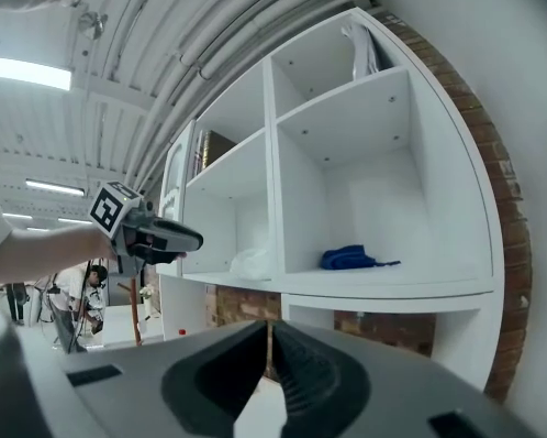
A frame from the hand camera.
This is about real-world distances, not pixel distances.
how far between pixel (324,294) and pixel (343,218)
Use a full sentence.
Answer:
Between pixel (324,294) and pixel (343,218), the distance is 0.283 meters.
Where along the depth axis is pixel (148,321), counting from the camera? Use a full sentence.
Answer:
From the viewpoint of this photo, pixel (148,321) is 1.160 meters away.
How far does the camera sit from pixel (159,132)? Use a full sentence.
Answer:
Pixel (159,132) appears at a camera distance of 1.367 meters.
Compare the depth of pixel (324,294) and pixel (239,219); which is closer to the camera? Use a full sentence.
Answer:
Of pixel (324,294) and pixel (239,219), the shallower in depth is pixel (324,294).
What's the as-the-crow-flies distance from pixel (148,321) to pixel (345,201)? Use a full sentence.
Answer:
distance from pixel (148,321) to pixel (345,201) is roughly 1.861 meters
